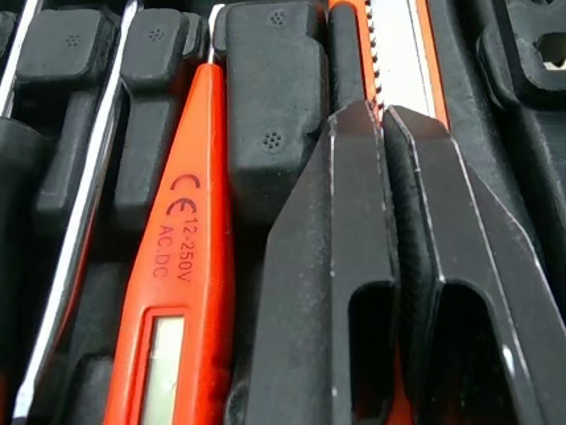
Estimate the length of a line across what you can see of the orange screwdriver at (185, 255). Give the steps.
Physical size ~ 1.6 cm
Edge pixels: (141, 248), (233, 264)
Size in the image = sqrt((233 - 141)**2 + (264 - 248)**2) = 93 px
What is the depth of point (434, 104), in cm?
10.4
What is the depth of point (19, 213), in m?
0.096
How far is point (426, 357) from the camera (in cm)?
6.4
